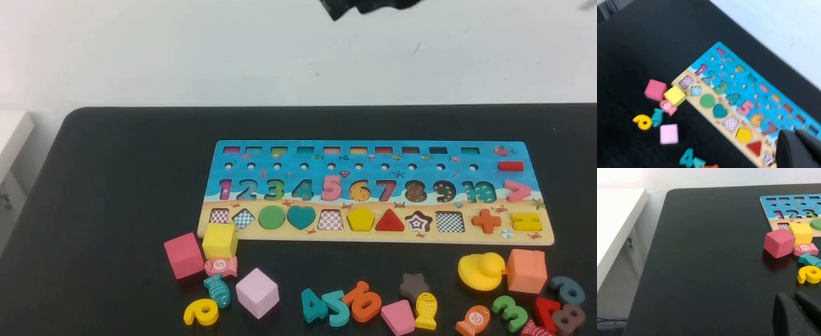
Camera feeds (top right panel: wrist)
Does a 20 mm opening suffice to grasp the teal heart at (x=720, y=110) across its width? No.
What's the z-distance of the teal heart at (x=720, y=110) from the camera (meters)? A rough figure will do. 0.50 m.
